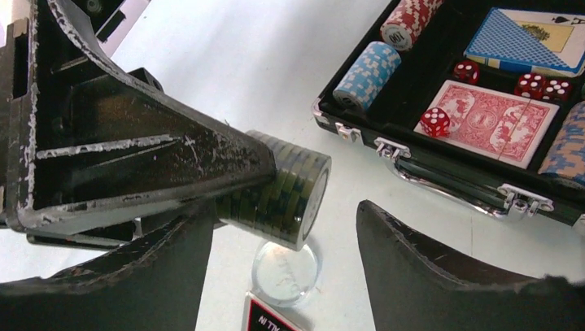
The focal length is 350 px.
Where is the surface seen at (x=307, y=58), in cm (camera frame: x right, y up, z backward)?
(2.0, 13.9, -45.7)

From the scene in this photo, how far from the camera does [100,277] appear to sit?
0.232 feet

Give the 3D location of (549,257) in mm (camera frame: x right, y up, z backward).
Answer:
(186, -67, -255)

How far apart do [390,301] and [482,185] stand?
206 millimetres

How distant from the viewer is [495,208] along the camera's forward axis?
0.275m

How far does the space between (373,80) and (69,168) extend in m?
0.282

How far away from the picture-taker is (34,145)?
11.6cm

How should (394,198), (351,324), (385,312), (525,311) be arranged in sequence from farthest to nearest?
(394,198) > (351,324) > (385,312) > (525,311)

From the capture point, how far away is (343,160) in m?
0.360

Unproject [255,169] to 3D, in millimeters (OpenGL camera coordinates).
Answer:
(-13, -1, -120)

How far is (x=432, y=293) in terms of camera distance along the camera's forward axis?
0.236 ft

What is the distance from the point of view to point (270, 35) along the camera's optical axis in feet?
1.684

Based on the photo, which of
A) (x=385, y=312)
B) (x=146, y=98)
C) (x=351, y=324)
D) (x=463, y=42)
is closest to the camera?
(x=385, y=312)

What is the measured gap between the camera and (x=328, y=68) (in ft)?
1.429

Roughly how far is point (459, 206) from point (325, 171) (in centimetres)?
21.2

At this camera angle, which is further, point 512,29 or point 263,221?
point 512,29

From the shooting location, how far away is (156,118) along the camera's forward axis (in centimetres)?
13.1

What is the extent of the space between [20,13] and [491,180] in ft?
0.985

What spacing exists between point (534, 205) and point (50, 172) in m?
0.278

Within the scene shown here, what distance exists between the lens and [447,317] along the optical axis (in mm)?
66

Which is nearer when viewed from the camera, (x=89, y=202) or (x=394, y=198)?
(x=89, y=202)

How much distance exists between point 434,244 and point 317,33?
429 mm

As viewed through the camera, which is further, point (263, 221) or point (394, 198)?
point (394, 198)
